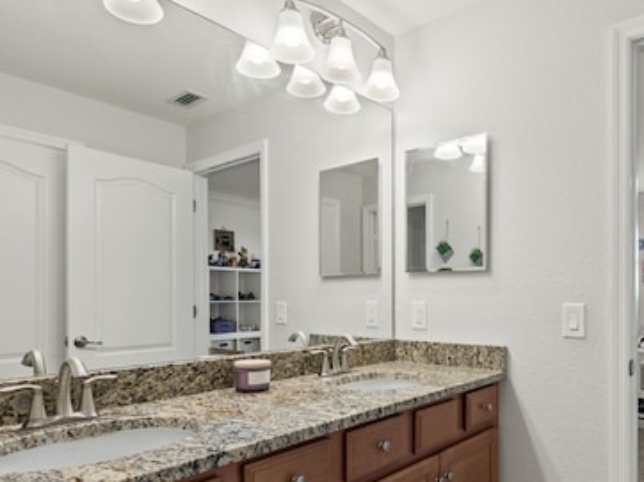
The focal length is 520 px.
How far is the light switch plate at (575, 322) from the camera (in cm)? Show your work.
Edge pixels: (573, 302), (573, 338)
Physical span ≈ 13.3 cm
Apparent span = 338 − 302 = 36 px
Depth = focal length × physical span / apparent span = 520 × 13.3 / 36 = 192.1 cm
